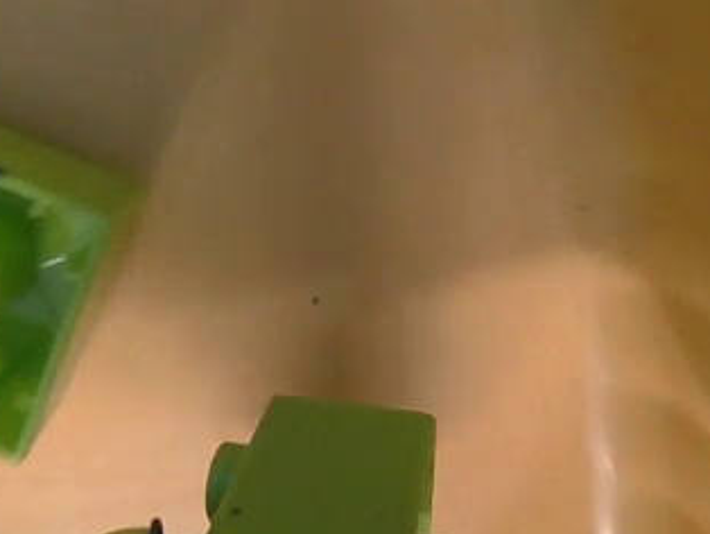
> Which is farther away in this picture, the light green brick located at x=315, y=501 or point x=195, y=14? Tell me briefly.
Probably point x=195, y=14.
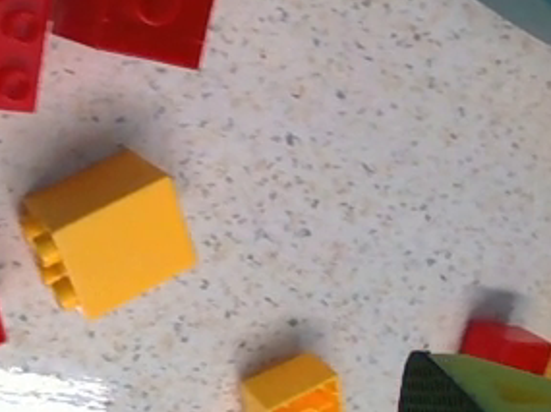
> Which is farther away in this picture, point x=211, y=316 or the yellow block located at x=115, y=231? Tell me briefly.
Probably point x=211, y=316.
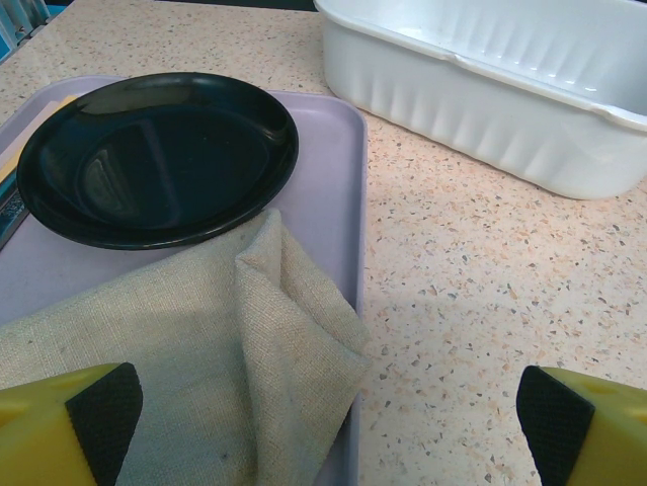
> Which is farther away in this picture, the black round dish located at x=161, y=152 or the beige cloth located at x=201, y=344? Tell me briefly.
Probably the black round dish.
